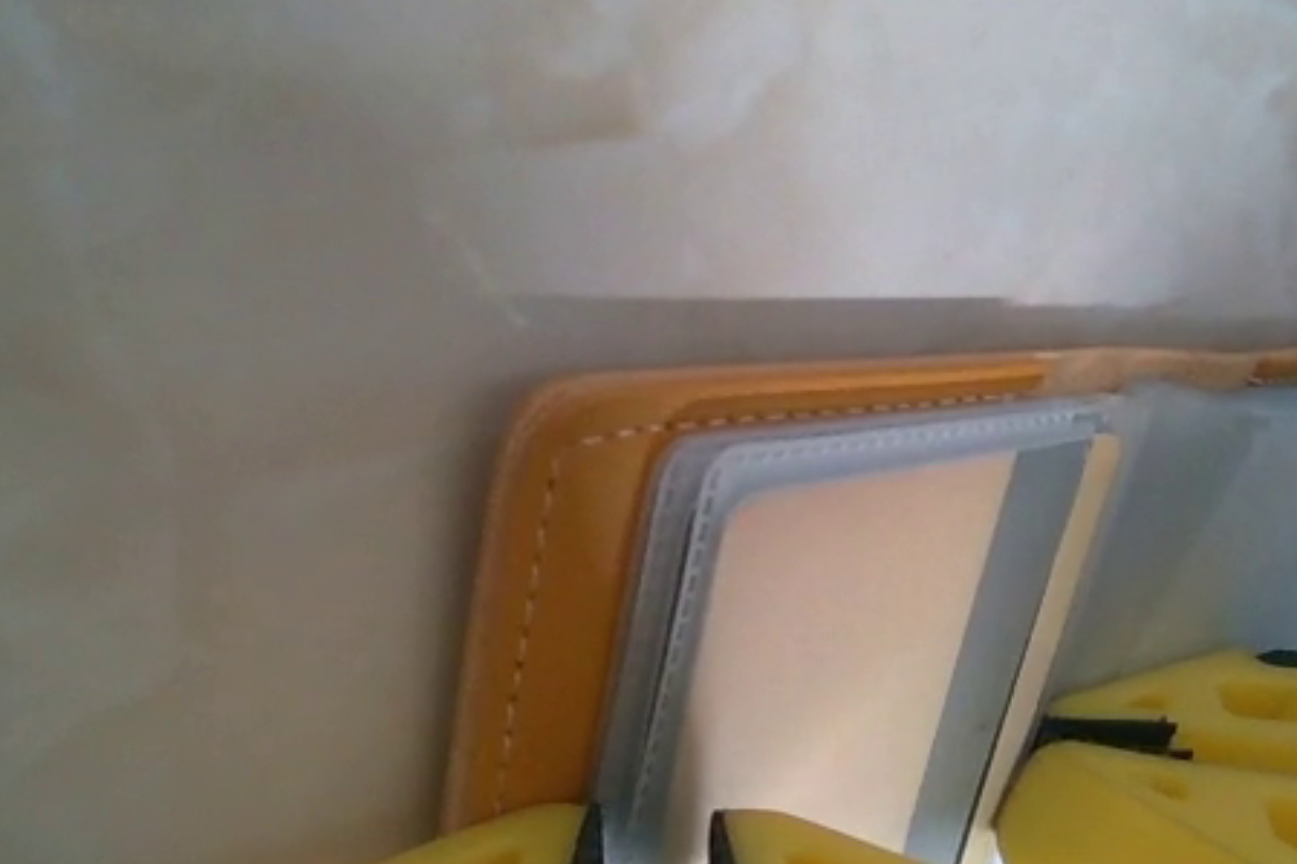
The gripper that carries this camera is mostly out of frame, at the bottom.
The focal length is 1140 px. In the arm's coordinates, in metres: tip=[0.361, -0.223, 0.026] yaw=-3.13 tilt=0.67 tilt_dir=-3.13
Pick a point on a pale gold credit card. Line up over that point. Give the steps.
Pale gold credit card: at (856, 640)
Going straight down, the gripper lands at: (648, 851)
Gap right in the picture ≈ 0.023 m
Gap up in the picture ≈ 0.012 m
Picture right, in the arm's axes = (cos(yaw), sin(yaw)) = (cos(-3.13), sin(-3.13)) = (-1.000, -0.012)
Picture up, in the arm's axes = (-sin(yaw), cos(yaw)) = (0.012, -1.000)
Move = gap right * picture right + gap up * picture up = 0.023 * (-1.000, -0.012) + 0.012 * (0.012, -1.000) = (-0.023, -0.012) m
Target = tip + move = (0.361, -0.223) + (-0.023, -0.012) = (0.338, -0.235) m
Distance to move = sqrt((-0.023)^2 + (-0.012)^2) = 0.026 m
Lined up to begin with (within 0.02 m)? 0.026 >= 0.02, so no
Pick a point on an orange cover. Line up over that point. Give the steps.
Orange cover: at (538, 582)
Going straight down, the gripper lands at: (648, 851)
Gap right in the picture ≈ -0.008 m
Gap up in the picture ≈ 0.028 m
Picture right, in the arm's axes = (cos(yaw), sin(yaw)) = (cos(-3.13), sin(-3.13)) = (-1.000, -0.012)
Picture up, in the arm's axes = (-sin(yaw), cos(yaw)) = (0.012, -1.000)
Move = gap right * picture right + gap up * picture up = -0.008 * (-1.000, -0.012) + 0.028 * (0.012, -1.000) = (0.008, -0.028) m
Target = tip + move = (0.361, -0.223) + (0.008, -0.028) = (0.369, -0.251) m
Distance to move = sqrt(0.008^2 + (-0.028)^2) = 0.029 m
Lined up to begin with (within 0.02 m)? 0.029 >= 0.02, so no
